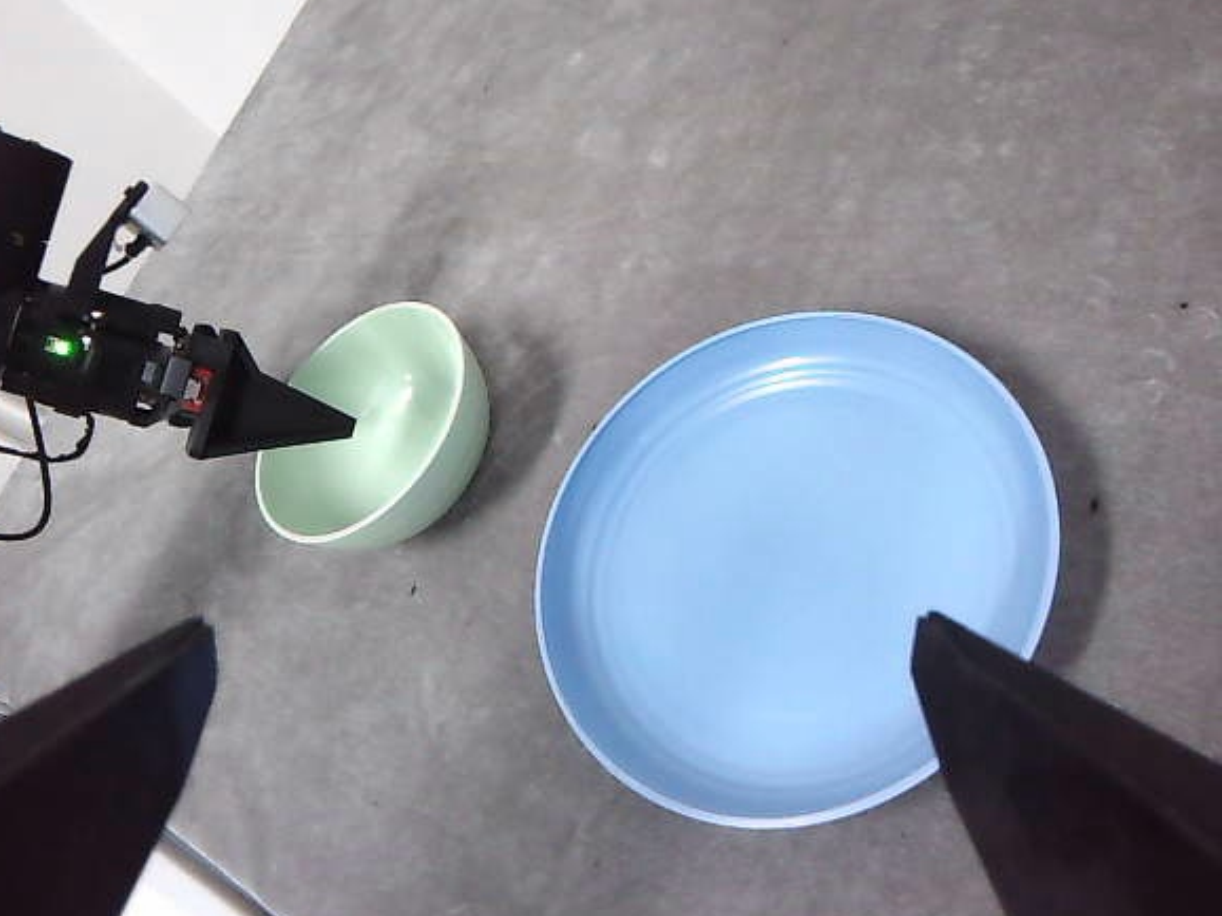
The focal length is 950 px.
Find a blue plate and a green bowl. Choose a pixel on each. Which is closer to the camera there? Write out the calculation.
Blue plate: pixel (815, 482), depth ≈ 37.4 cm
Green bowl: pixel (399, 368), depth ≈ 54.2 cm
Comparison: 37.4 < 54.2
Closer to the camera: blue plate
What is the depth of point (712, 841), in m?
0.34
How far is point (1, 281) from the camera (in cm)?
40.3
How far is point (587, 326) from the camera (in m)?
0.49
